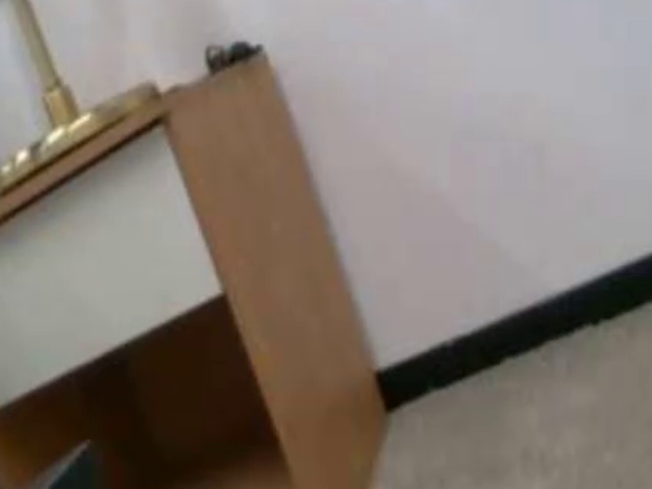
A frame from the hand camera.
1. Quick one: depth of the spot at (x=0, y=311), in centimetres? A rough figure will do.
86 centimetres
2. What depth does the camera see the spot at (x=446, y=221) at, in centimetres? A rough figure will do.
104 centimetres
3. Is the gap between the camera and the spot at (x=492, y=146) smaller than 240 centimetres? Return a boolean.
True
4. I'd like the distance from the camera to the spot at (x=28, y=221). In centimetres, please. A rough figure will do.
83 centimetres
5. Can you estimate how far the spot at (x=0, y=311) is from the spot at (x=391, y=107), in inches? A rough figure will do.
20 inches
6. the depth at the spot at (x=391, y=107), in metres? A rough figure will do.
1.03 metres
